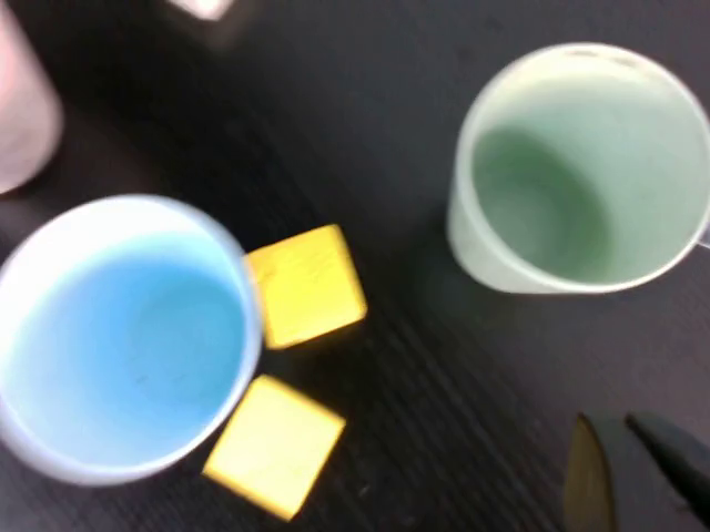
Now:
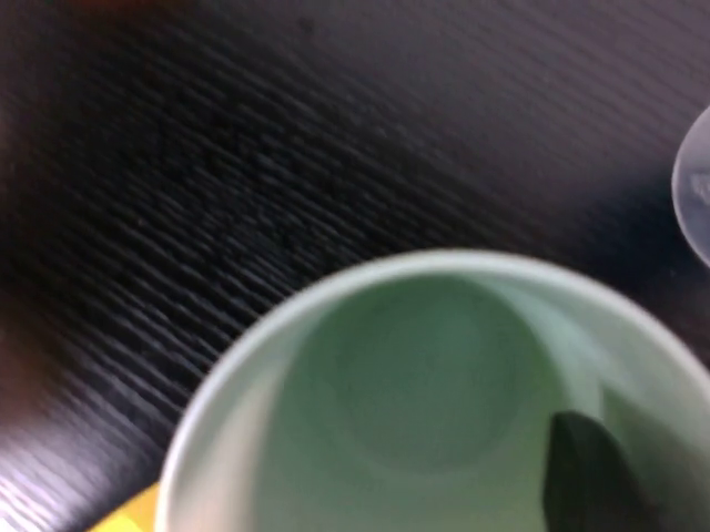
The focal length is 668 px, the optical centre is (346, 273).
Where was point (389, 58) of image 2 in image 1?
[494, 58]
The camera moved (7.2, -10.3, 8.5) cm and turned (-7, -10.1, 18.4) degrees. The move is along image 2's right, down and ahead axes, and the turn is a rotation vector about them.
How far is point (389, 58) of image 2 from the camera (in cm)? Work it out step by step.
In image 1: (494, 58)
Lens distortion: small
Without the rotation = (494, 58) rotated by (7, 10.1, -18.4) degrees = (534, -109)
Disparity in y = -109 - 58 = -167 px
Pixels from centre = -109 - 273 = -382 px
Depth = (focal length · move down - pixels from centre · move ahead) / disparity = (668 · (-10.3) - (-382) · 8.5) / (-167) = (-6880.4 - (-3247)) / (-167) = -3633.4 / (-167) = 21.8 cm
